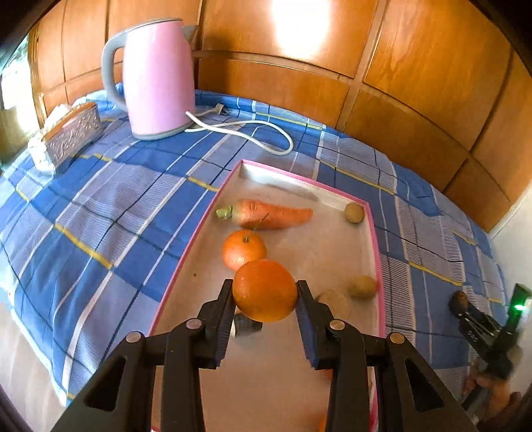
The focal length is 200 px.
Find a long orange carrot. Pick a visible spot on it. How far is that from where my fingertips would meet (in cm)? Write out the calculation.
Where the fingertips would meet: pixel (263, 284), depth ≈ 13.1 cm
Long orange carrot: pixel (248, 213), depth ≈ 20.0 cm
Ahead = object depth − fingertip depth = 20.0 − 13.1 = 6.9 cm
Right of the fingertips ≈ -1.5 cm
Down from the fingertips ≈ -5.2 cm
Straight-line distance = √(ahead² + right² + down²) = √(6.9² + (-1.5)² + (-5.2)²) = 8.8 cm
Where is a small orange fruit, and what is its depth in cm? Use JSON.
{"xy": [265, 291], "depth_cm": 9.9}
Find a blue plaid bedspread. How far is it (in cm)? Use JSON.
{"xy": [93, 240], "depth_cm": 17.6}
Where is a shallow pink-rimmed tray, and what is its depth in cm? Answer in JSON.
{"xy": [265, 386], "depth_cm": 12.8}
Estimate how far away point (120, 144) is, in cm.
30.2
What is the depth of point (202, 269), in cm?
18.2
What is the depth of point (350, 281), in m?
0.20
